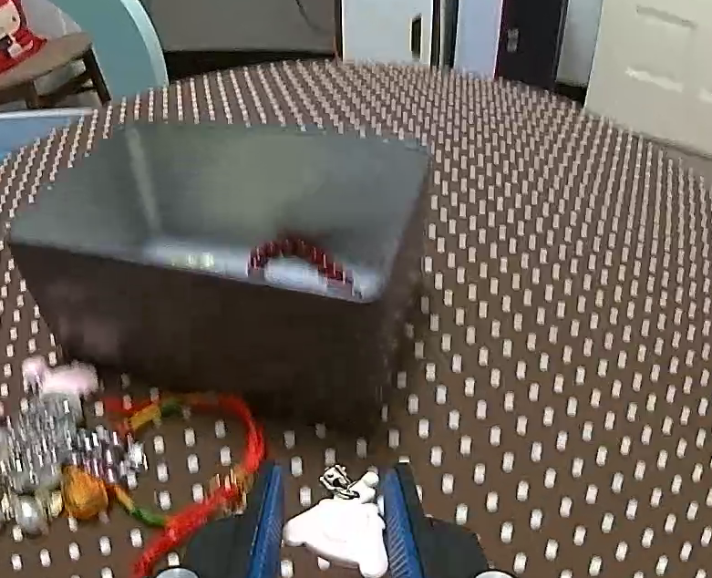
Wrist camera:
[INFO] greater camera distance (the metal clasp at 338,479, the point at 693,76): The point at 693,76
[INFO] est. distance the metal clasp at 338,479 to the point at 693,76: 221 centimeters
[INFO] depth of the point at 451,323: 24 centimeters
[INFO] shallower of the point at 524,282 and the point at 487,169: The point at 524,282
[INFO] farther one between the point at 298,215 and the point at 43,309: The point at 298,215
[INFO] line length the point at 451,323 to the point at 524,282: 5 centimeters
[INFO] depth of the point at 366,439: 20 centimeters
